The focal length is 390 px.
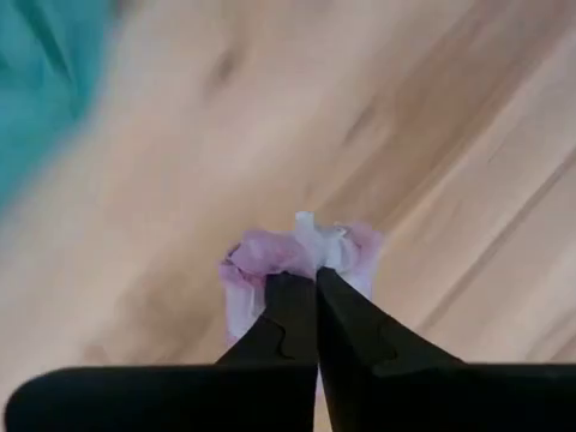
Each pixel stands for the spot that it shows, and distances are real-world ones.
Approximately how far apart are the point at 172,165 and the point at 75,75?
0.062 meters

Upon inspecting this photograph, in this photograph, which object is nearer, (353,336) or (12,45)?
(353,336)

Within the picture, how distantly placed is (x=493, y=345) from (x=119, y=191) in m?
0.227

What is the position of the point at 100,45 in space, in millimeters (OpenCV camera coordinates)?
(-91, -83, 185)

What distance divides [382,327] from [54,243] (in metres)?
0.173

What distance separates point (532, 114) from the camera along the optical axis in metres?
0.229

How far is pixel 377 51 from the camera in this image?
0.211 m

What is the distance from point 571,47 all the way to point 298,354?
0.877ft

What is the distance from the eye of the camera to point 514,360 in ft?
0.765

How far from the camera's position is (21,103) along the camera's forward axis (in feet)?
0.588

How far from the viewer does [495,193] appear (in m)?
0.226

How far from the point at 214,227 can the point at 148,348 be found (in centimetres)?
7.0

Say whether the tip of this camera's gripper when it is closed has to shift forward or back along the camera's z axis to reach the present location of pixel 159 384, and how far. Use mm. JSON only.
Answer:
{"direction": "back", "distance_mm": 76}

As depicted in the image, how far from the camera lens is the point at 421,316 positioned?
22.1 centimetres

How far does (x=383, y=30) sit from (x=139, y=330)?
0.203 m

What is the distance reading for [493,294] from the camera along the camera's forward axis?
0.229 metres

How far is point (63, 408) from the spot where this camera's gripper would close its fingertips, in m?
0.080

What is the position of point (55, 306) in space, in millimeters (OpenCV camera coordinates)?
(-114, 44, 186)

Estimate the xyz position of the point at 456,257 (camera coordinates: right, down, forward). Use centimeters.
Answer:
(9.6, 2.4, 22.3)

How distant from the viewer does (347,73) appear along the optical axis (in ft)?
0.683

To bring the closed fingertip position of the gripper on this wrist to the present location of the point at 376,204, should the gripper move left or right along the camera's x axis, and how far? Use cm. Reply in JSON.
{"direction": "right", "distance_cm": 4.0}

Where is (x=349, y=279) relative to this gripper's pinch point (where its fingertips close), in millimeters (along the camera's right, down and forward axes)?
(11, -1, 7)

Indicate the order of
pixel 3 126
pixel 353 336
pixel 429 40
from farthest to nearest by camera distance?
pixel 429 40
pixel 3 126
pixel 353 336

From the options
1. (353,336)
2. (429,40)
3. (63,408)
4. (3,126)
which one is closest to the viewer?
(63,408)

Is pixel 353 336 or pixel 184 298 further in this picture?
pixel 184 298

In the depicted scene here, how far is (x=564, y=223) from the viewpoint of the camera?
9.26 inches

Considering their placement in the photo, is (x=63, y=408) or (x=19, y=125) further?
(x=19, y=125)
